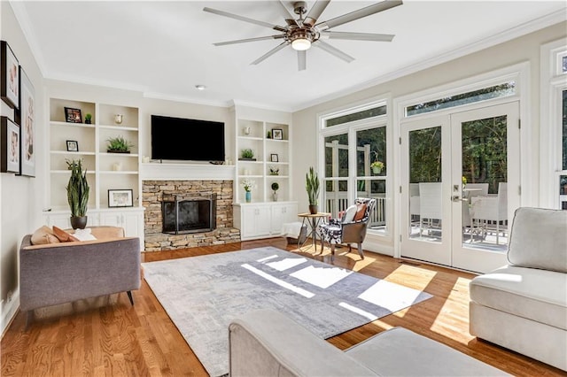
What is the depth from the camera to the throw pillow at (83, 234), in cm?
339.3
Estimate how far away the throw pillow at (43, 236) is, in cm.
268.9
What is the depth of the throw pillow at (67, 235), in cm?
285.5
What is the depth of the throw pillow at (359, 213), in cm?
472.3
